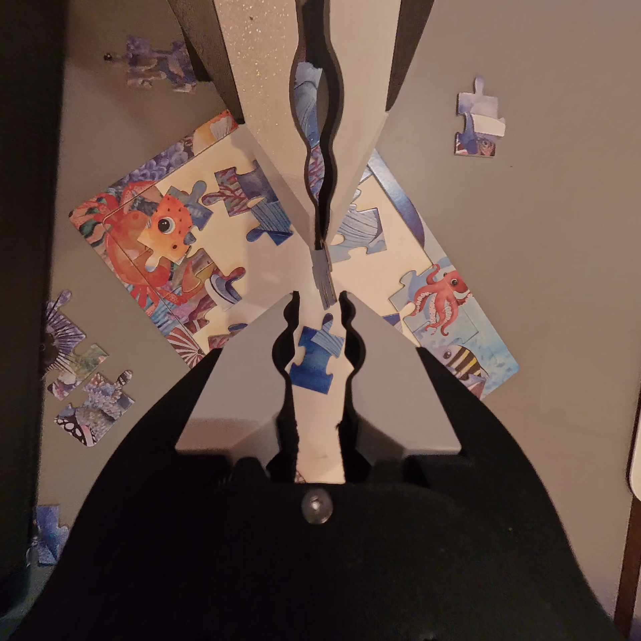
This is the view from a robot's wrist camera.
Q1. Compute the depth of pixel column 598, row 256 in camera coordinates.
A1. Roughly 23.2 cm.

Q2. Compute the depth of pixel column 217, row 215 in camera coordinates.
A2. Roughly 20.3 cm.

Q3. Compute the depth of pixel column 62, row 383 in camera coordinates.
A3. Roughly 19.6 cm.

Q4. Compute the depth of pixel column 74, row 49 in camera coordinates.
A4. Roughly 18.7 cm.

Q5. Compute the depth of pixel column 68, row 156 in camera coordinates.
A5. Roughly 19.0 cm.

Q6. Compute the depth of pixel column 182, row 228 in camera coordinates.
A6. Roughly 19.9 cm.

